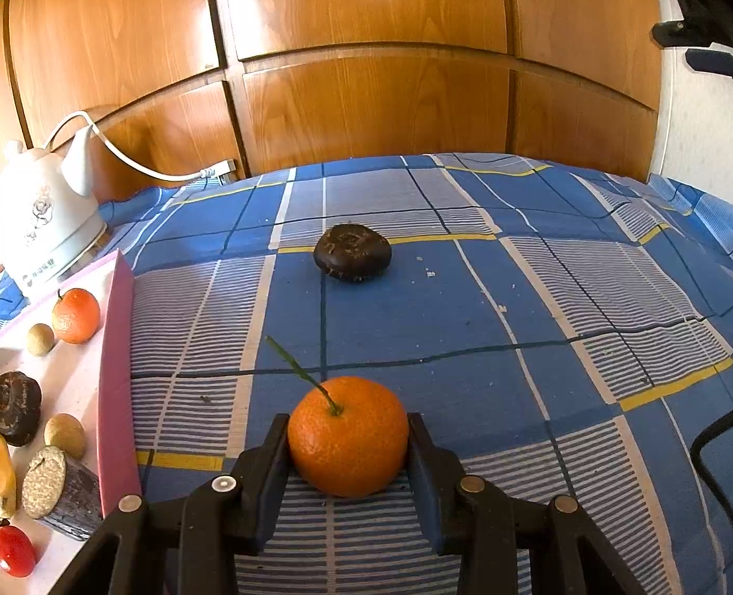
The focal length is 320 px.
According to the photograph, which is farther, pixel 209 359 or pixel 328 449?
pixel 209 359

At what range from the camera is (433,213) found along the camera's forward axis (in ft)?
0.85

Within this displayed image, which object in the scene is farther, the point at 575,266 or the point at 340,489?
the point at 575,266

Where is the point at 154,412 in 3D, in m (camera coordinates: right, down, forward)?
(-0.099, 0.052, 0.120)

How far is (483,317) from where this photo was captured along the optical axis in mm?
166

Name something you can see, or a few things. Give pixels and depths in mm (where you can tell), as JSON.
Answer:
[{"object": "white electric kettle", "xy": [42, 224]}, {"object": "dark brown fruit", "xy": [352, 252], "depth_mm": 184}, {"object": "black cable", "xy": [703, 439]}, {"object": "orange mandarin", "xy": [347, 436], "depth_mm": 88}, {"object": "pink tray", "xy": [116, 372], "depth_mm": 116}]

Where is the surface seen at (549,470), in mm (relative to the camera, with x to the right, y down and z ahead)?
(73, 64, 97)

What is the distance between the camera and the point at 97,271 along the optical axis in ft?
0.61

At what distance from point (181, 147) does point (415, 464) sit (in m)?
0.47

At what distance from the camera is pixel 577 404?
0.391ft

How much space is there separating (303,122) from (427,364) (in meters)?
0.37

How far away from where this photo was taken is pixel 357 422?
9.1 centimetres

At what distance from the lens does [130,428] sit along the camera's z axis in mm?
106

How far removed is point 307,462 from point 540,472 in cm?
8.8

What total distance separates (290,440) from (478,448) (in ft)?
0.23

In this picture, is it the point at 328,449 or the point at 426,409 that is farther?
the point at 426,409

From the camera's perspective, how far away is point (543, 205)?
282mm

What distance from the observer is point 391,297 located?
18.1 cm
